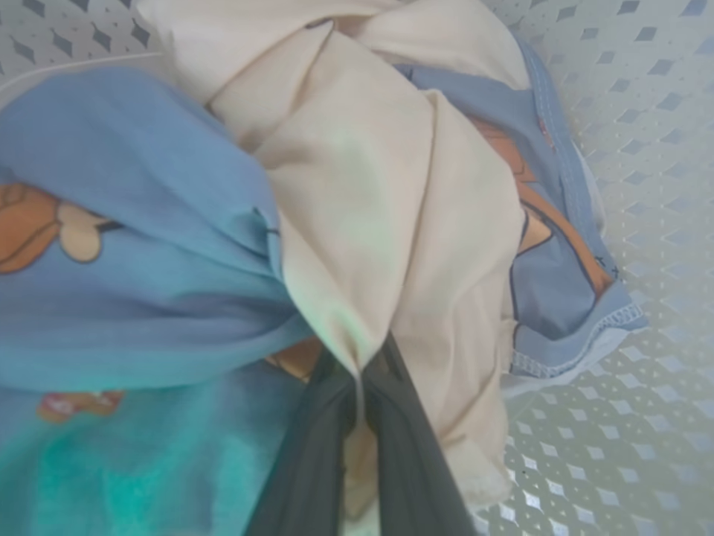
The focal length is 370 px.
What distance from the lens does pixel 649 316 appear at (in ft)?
0.439

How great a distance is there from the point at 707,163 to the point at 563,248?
0.177ft

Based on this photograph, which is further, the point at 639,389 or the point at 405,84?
the point at 639,389

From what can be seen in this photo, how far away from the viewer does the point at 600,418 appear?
0.467ft

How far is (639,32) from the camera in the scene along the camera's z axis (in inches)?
4.13

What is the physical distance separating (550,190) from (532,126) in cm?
2.1

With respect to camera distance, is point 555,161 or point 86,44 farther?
point 555,161

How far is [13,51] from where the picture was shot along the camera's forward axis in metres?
0.089

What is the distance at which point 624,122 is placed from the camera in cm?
12.3

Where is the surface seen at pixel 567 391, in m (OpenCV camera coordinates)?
(0.090, 0.053, 0.155)

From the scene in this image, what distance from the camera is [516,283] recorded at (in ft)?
0.360

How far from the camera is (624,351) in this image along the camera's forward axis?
142 mm

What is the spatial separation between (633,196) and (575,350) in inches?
2.60

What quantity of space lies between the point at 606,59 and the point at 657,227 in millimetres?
61

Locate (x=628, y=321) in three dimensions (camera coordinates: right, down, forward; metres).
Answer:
(0.089, 0.018, 0.117)

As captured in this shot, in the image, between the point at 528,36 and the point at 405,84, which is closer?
the point at 405,84

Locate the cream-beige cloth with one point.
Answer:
[372,201]

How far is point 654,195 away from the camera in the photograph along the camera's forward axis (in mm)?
124
